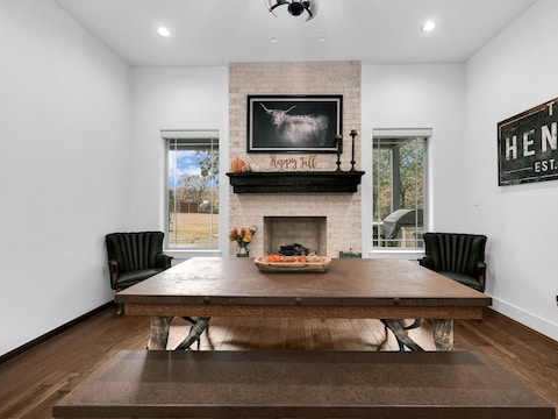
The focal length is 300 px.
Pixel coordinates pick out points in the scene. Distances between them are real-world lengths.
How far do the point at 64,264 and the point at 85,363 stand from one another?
1.12m

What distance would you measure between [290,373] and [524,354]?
2.29 meters

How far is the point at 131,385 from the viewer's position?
1188 mm

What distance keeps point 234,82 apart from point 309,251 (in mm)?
2577

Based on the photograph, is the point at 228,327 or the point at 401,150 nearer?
the point at 228,327

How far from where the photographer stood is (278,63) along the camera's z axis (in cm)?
416

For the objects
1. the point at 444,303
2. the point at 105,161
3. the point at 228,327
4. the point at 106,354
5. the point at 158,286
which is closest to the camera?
the point at 444,303

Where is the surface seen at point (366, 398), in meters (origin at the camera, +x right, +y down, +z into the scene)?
(0.32, 0.68, 1.09)

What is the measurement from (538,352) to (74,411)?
3.18 m

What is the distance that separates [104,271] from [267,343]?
2.27 m

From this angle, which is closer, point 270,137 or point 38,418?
point 38,418

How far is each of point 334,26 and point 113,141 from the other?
2.97 m

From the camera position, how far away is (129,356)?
143 centimetres

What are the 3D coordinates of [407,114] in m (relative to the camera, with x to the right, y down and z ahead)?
(1.76, -1.30, 4.08)

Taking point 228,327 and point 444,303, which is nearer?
point 444,303

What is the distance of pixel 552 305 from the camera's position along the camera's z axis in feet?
8.72

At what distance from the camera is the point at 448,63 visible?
4.04 meters

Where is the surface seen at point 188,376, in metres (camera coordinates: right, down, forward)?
(-0.37, 0.68, 1.25)

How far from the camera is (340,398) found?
1094 mm

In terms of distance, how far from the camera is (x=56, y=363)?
2.34 metres

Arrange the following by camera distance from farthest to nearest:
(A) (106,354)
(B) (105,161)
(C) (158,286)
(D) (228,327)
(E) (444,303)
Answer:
(B) (105,161)
(D) (228,327)
(A) (106,354)
(C) (158,286)
(E) (444,303)

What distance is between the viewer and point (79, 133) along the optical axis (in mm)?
3285

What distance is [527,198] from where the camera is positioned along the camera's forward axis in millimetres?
2949
